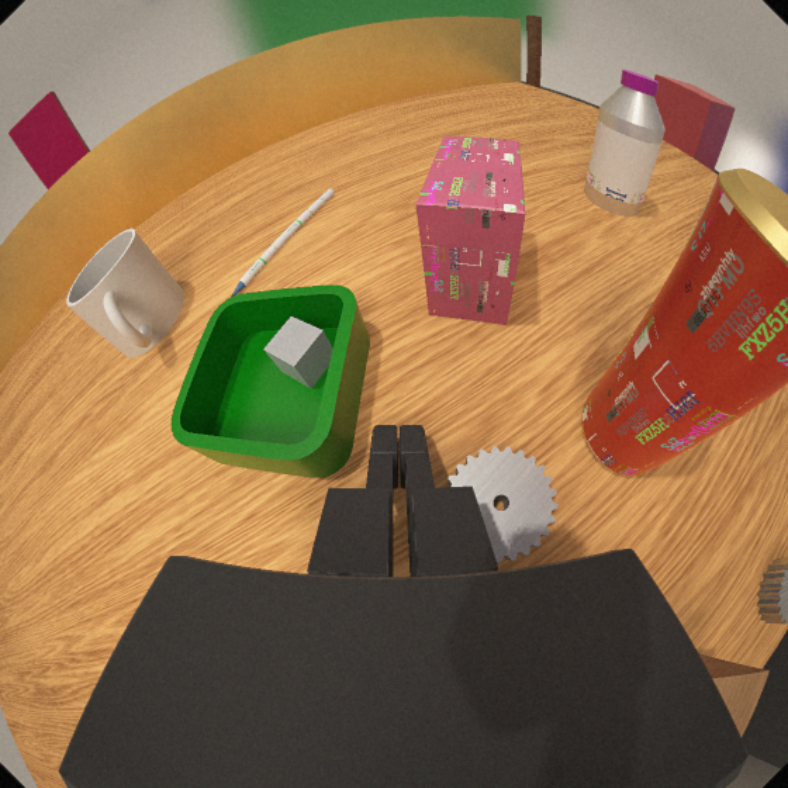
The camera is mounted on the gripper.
Input: For the fingers to point straight at the bottle, how much horizontal and vertical travel is needed? In cm, please. Use signs: + is right and up.
Output: 17.7, 19.5
Input: Along the gripper's pointing direction, would the pen lie beyond a 30 centimeters advance? Return a boolean.
Output: False
Input: left or right to line up w/ the pen?
Output: left
Input: Compute the distance along the gripper's forward axis from the finger tips to the cube seen at (300, 351). In cm, please.
Output: 2.5
Input: Quick check: the can or the mug, which is closer to the claw?
Output: can
Input: What planar nudge makes the fingers point straight at the tray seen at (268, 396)? In cm, please. Positive means right and up.
Output: -7.4, 0.9
Input: The box seen at (472, 228) sideways from the fingers: how far? In cm, please. Count right as positive.
Output: 3.2
Input: What side-to-side motion aligns the claw with the gear seen at (518, 494)? In cm, please. Use signs: + is right.
Output: 5.0
